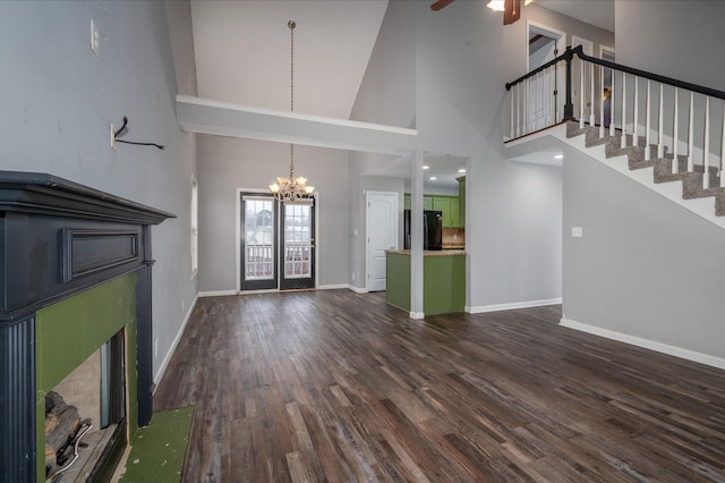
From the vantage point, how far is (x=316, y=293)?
6.61 m

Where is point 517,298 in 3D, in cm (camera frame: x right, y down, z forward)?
(252, 93, 514)

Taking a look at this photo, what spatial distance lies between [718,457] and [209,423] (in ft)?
9.65

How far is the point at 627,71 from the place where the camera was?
145 inches

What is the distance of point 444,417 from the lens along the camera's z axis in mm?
2084

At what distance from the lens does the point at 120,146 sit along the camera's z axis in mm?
1803

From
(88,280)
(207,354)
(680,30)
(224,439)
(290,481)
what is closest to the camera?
(88,280)

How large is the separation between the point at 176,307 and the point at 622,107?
6.05 m

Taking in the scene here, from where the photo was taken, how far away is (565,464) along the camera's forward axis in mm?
1663

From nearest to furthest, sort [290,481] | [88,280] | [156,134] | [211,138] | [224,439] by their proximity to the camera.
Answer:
[88,280] < [290,481] < [224,439] < [156,134] < [211,138]

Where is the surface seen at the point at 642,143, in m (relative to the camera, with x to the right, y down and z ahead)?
(3.52, -1.23, 3.96)

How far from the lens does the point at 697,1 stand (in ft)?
12.0

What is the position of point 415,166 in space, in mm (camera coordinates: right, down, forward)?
(755, -1079, 4527)

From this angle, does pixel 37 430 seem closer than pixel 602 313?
Yes

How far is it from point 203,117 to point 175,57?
0.70 m

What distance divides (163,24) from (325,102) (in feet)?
13.3

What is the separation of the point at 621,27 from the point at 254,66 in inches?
224

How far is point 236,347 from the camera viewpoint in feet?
11.2

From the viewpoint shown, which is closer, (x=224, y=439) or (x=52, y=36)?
(x=52, y=36)

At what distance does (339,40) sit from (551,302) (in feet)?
19.3

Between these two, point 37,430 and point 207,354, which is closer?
point 37,430

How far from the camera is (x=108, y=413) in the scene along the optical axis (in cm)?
159

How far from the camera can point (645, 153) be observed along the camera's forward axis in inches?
139
